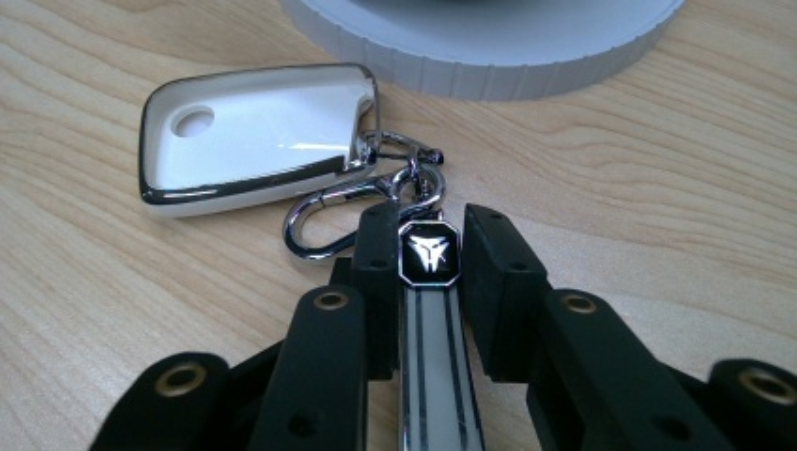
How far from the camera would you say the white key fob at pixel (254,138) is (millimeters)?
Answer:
approximately 116 mm
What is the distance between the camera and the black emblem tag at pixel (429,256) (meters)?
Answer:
approximately 0.096 m
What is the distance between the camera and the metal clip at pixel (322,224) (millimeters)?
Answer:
approximately 117 mm
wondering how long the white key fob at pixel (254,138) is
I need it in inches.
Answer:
approximately 2.3 in
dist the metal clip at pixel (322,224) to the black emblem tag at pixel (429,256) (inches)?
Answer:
approximately 1.4 in
